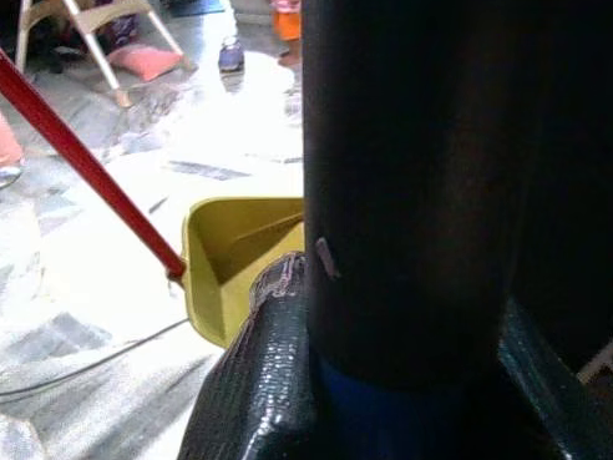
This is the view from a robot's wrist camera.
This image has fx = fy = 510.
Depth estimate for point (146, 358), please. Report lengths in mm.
The camera is 1059 mm from point (146, 358).
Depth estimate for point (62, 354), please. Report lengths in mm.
The camera is 1082 mm from point (62, 354).
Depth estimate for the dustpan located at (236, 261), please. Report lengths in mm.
The camera is 770 mm from the dustpan located at (236, 261).
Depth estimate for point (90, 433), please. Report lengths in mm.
The camera is 933 mm from point (90, 433).
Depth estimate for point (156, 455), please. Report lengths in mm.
The camera is 890 mm from point (156, 455).
